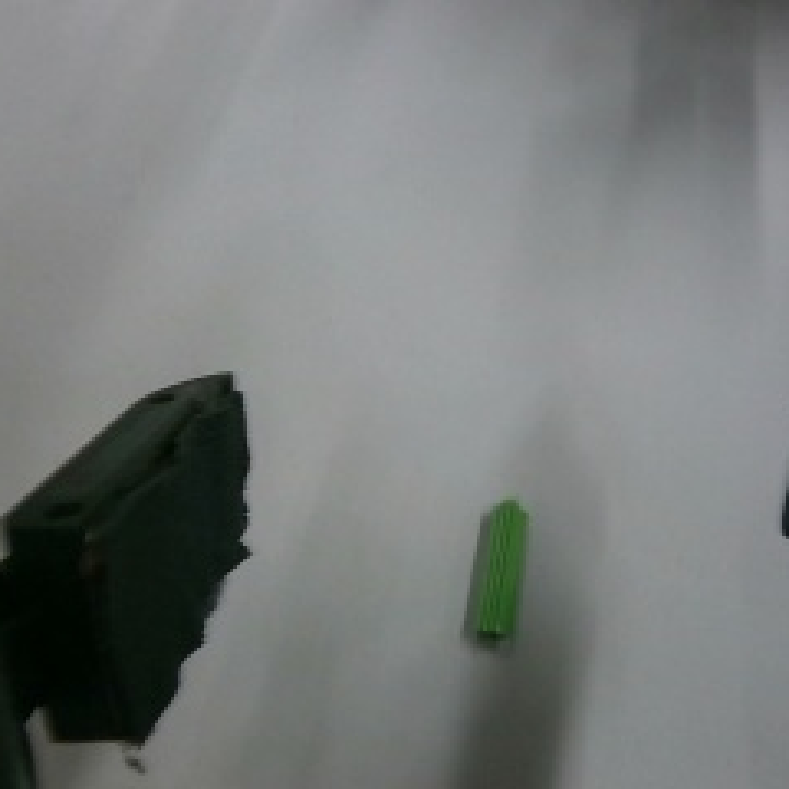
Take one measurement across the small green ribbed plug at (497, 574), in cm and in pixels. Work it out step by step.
Real size ≈ 2.7 cm
Edge pixels: (487, 645), (508, 502)
Size in the image = √((508 − 487)² + (645 − 502)²) = 145 px
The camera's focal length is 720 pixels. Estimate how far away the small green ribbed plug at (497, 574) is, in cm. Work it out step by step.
Depth = focal length × real size / size in the image = 720 × 2.7 / 145 = 13.4 cm
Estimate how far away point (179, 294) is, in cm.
14.7
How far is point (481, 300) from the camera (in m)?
0.163
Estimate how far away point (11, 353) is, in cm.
13.3
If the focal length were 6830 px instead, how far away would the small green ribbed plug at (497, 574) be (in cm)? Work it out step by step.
Depth = focal length × real size / size in the image = 6830 × 2.7 / 145 = 127.2 cm
